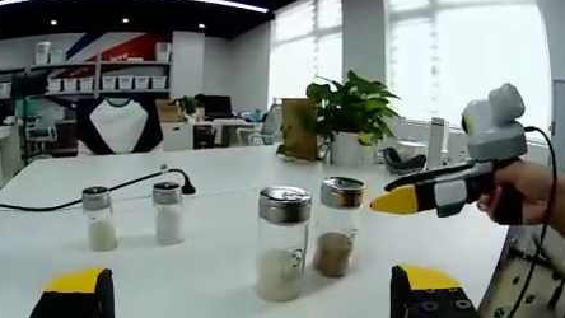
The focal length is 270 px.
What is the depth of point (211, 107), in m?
3.49
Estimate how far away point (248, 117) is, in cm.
365.6
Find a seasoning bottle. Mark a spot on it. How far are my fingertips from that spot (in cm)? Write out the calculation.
Where the fingertips would meet: pixel (249, 256), depth: about 12.4 cm
Seasoning bottle: pixel (284, 204), depth: about 24.5 cm
Ahead = object depth - fingertip depth = 24.5 - 12.4 = 12.1 cm
Right of the fingertips: about 3.0 cm
Down from the fingertips: about -0.4 cm
Total distance = sqrt(ahead^2 + right^2 + down^2) = sqrt(12.1^2 + 3.0^2 + (-0.4)^2) = 12.5 cm
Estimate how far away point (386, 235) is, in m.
0.41
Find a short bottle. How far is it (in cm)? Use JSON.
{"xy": [97, 206], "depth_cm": 32.0}
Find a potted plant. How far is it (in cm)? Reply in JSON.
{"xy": [354, 111], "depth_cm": 91.8}
